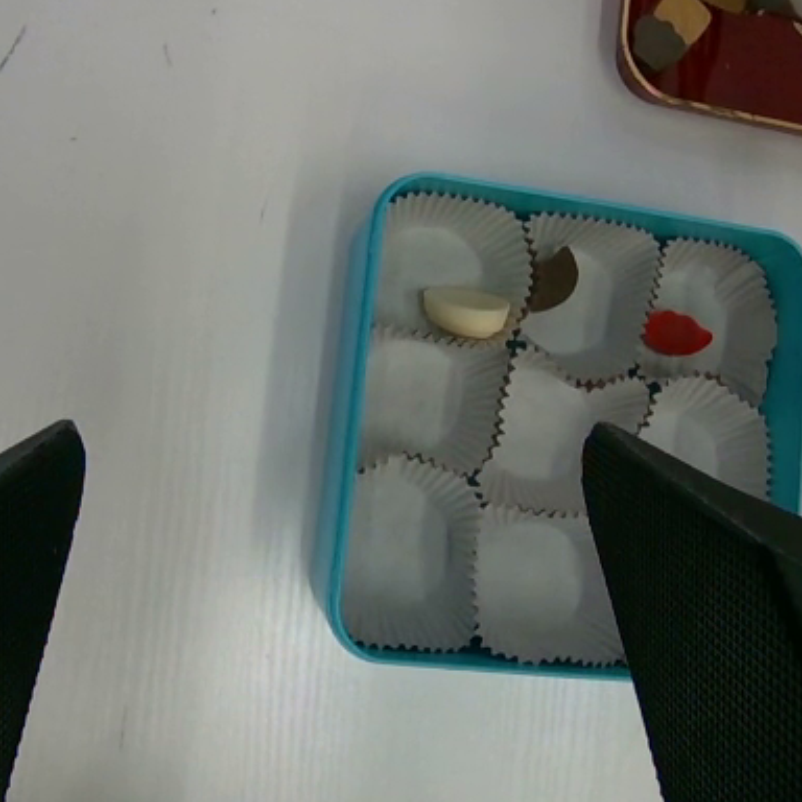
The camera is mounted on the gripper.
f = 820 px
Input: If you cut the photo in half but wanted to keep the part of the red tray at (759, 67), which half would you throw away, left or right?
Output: Left
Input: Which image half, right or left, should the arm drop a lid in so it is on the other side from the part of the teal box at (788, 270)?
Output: Left
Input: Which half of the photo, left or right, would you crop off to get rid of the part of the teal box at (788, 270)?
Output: Right
